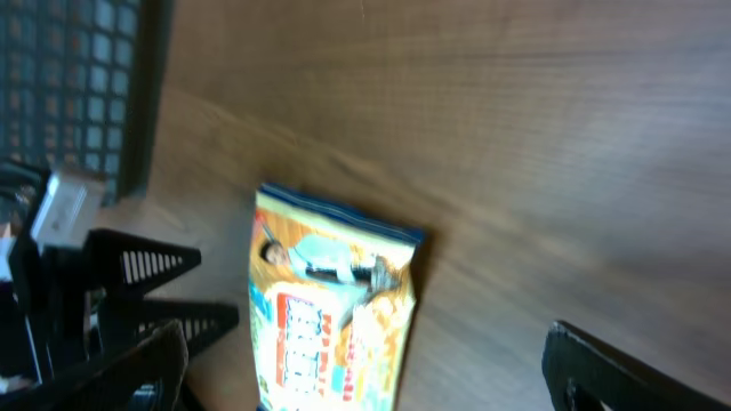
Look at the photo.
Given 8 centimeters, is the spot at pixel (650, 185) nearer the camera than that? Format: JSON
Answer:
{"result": false}
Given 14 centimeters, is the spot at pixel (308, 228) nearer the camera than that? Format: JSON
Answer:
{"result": false}
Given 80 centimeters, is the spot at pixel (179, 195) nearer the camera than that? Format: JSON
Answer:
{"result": true}
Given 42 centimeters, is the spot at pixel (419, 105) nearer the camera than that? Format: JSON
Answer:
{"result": true}
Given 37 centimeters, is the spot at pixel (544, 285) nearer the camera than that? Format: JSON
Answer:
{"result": true}
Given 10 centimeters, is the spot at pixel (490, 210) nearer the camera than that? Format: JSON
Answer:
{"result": false}
